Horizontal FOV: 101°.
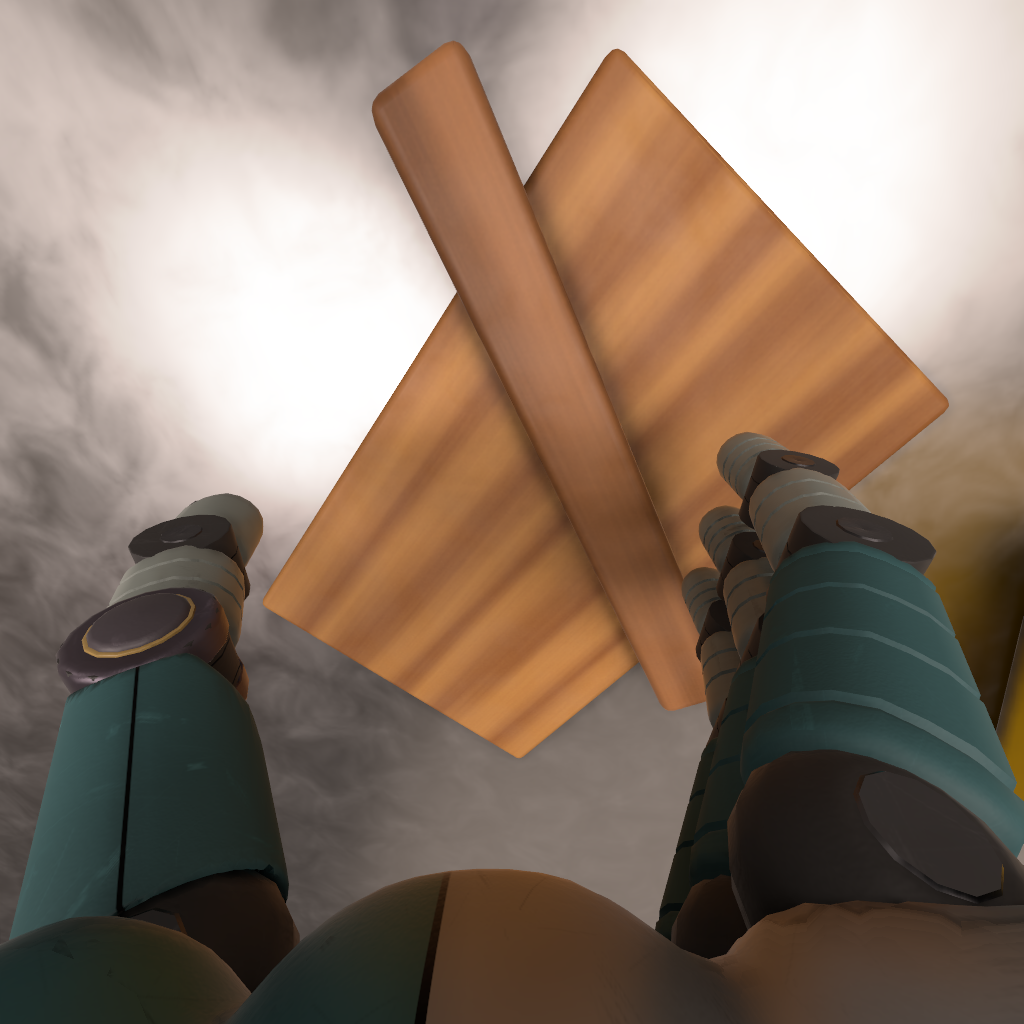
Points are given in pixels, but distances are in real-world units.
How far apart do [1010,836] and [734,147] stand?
275 millimetres

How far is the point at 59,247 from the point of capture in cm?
24.7

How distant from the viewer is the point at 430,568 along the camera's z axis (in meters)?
0.30

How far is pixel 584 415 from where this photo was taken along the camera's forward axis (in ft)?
0.75

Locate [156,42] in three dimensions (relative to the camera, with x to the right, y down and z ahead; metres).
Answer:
(-0.175, -0.232, 0.207)

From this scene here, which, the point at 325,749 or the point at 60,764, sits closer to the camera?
the point at 60,764

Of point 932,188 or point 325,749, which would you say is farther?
point 325,749

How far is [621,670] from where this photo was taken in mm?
326

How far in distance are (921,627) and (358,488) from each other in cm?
27.3

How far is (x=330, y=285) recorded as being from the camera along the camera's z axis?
0.24 meters

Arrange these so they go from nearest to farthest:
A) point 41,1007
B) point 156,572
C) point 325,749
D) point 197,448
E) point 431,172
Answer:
point 41,1007, point 156,572, point 431,172, point 197,448, point 325,749

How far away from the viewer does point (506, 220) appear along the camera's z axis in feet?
0.64

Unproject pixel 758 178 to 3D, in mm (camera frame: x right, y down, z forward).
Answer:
(124, -168, 212)

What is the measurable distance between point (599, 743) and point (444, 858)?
0.25 meters

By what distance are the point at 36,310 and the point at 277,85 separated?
20.6 cm

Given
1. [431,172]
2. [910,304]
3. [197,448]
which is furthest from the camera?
[197,448]

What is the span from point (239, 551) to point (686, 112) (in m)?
0.29

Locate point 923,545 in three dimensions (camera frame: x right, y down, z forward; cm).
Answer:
(9.8, 0.8, 10.0)

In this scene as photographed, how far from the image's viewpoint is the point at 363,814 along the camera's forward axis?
44.1cm

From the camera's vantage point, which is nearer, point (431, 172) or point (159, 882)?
point (159, 882)

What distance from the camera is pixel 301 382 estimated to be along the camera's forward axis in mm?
268

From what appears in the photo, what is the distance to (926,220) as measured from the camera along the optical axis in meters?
0.21

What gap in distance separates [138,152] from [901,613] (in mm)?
375
